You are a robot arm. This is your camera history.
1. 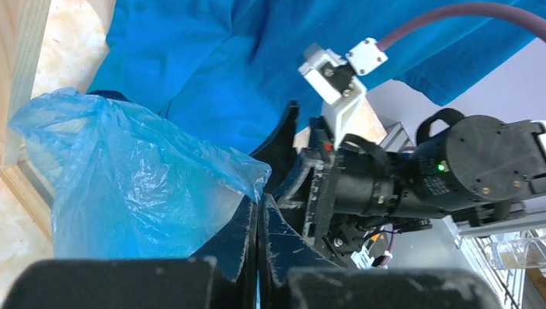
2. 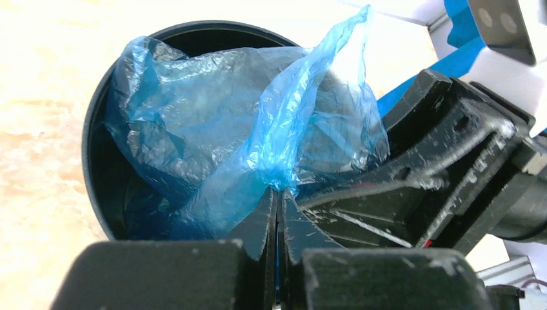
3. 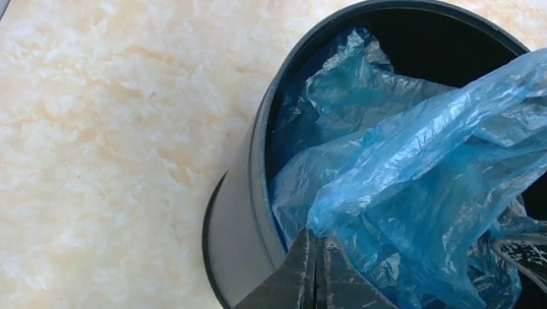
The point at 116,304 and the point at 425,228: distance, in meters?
0.328 metres.
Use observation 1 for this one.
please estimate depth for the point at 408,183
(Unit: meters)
0.270 metres.
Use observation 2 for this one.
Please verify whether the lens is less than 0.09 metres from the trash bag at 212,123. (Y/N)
N.
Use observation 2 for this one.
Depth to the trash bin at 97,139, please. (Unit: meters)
0.174 metres.
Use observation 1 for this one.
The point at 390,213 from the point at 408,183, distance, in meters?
0.034 metres.
